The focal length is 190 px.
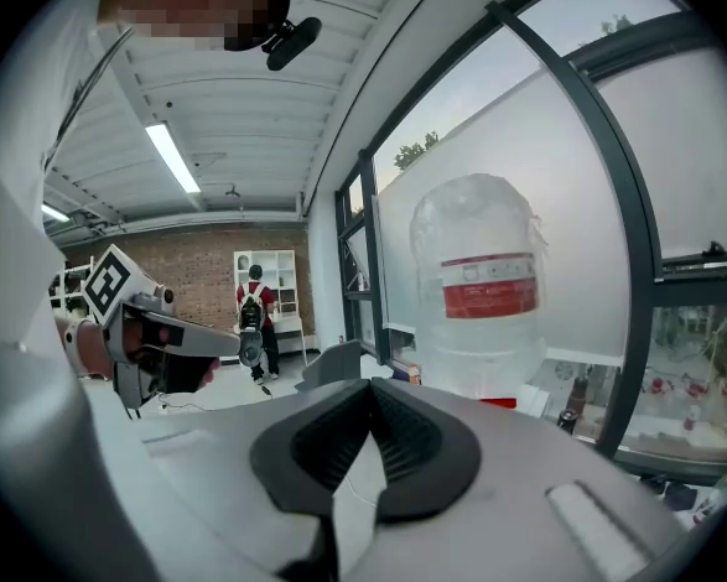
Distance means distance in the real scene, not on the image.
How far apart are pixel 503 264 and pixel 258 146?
8.702 ft

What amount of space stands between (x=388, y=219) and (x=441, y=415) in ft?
5.480

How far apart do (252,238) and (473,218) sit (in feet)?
11.991

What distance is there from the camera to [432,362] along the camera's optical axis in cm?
35.0

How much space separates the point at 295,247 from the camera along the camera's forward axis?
11.047 ft

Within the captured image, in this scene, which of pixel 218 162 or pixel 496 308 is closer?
pixel 496 308

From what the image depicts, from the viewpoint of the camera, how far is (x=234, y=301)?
9.590 ft

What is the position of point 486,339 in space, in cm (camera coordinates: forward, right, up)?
(26.1, 19.4, -7.8)

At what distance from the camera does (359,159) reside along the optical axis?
68.74 inches

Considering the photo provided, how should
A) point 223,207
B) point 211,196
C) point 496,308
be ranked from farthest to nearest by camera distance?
1. point 223,207
2. point 211,196
3. point 496,308

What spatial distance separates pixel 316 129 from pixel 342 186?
2.897ft

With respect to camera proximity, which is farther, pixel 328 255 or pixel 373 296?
pixel 328 255

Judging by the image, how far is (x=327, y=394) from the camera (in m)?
0.088

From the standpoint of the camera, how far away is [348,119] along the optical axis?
1.319m

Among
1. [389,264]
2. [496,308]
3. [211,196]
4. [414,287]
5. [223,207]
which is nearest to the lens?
[496,308]

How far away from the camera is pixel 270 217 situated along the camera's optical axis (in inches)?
116.61

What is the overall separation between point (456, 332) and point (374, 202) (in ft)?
5.573

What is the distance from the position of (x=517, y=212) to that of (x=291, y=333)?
3.507 meters

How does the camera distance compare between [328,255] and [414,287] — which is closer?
[414,287]

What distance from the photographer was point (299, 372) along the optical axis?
2.549m

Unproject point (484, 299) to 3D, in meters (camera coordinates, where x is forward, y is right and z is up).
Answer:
(0.259, 0.187, -0.013)

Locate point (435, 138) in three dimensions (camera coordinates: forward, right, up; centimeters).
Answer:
(97.2, 46.3, 100.0)

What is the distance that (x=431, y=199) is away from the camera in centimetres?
31.8
